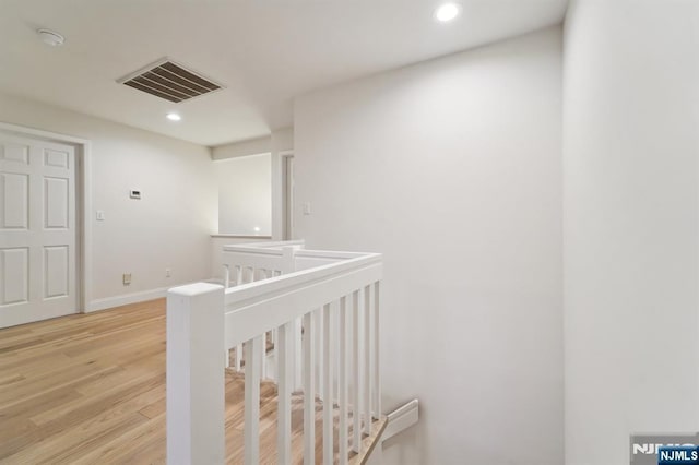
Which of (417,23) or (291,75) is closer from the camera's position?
(417,23)

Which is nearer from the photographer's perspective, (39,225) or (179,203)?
(39,225)

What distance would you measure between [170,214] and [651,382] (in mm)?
4952

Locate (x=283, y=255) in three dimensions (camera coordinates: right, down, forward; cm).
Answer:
(-41, 15, 179)

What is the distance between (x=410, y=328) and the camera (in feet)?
7.45

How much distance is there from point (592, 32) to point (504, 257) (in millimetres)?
1275

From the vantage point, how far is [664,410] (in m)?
0.63

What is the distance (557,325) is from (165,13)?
3098mm

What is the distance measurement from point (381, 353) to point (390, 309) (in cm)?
38

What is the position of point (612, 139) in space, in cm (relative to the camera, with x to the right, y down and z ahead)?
(86, -31, 93)

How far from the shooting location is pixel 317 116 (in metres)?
2.75

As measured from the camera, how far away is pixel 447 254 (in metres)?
2.14

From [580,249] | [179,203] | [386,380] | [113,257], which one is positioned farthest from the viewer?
[179,203]

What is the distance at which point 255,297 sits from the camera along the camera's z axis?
0.75m

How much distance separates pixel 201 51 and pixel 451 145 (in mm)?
1971

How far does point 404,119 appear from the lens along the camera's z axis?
7.55 ft

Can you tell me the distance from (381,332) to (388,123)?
5.72 feet

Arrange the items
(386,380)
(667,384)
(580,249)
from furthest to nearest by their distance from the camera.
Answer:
1. (386,380)
2. (580,249)
3. (667,384)

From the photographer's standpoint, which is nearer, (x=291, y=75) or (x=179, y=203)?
(x=291, y=75)

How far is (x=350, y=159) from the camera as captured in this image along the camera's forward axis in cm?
256

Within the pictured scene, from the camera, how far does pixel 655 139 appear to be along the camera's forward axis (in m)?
0.67

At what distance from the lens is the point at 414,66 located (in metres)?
2.25

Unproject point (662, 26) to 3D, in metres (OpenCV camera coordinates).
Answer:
(0.69, -0.46, 0.63)
